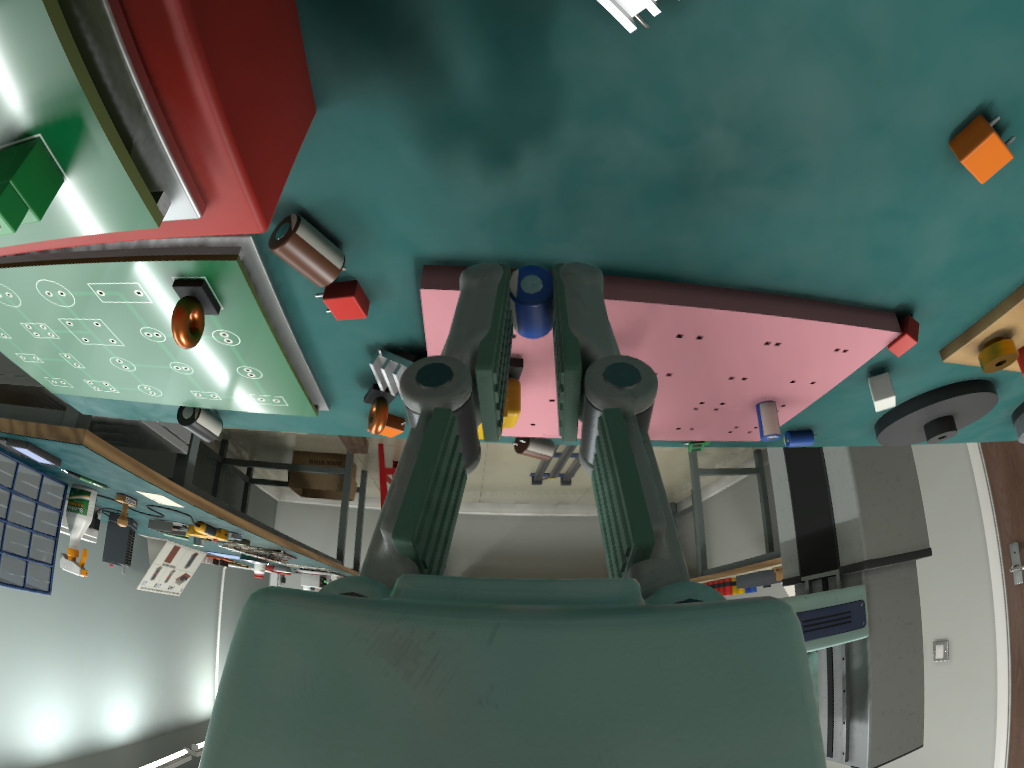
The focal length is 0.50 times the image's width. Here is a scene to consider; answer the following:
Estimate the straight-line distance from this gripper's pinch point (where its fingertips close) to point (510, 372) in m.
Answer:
0.11

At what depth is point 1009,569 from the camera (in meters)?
1.09

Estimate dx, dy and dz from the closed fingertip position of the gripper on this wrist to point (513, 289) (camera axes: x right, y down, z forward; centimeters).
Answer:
(-0.5, -1.1, 0.1)

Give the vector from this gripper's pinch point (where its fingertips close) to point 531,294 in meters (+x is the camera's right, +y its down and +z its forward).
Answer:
(0.000, -0.009, 0.000)

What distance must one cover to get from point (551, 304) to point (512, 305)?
0.01 meters

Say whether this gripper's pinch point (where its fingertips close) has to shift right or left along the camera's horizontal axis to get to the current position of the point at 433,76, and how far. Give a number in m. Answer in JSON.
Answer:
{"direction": "left", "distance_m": 0.026}

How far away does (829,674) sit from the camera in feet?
2.32

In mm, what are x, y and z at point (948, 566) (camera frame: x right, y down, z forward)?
(1722, 720, 1431)

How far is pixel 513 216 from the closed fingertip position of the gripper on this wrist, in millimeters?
58

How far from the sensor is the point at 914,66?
0.321 feet

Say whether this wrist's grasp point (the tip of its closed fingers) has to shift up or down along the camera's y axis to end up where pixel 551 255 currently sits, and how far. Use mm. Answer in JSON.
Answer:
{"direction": "up", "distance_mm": 35}

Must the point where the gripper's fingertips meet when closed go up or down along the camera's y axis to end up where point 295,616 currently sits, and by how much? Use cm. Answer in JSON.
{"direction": "down", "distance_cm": 4.2}

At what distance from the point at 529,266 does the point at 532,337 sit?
24 millimetres

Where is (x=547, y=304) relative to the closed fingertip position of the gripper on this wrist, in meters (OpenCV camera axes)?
(0.004, -0.007, 0.002)

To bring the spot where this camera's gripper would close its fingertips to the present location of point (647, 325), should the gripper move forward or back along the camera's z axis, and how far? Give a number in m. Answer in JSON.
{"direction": "forward", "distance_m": 0.078}

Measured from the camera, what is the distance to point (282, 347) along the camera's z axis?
238 millimetres

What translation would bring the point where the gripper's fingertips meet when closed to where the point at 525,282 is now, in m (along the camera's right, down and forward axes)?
(-0.002, -0.013, 0.001)

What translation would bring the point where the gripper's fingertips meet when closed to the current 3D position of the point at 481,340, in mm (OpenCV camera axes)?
(-12, 5, -22)

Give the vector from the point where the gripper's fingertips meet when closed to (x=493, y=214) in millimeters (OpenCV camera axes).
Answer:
(-12, -44, 36)

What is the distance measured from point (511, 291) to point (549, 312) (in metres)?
0.01
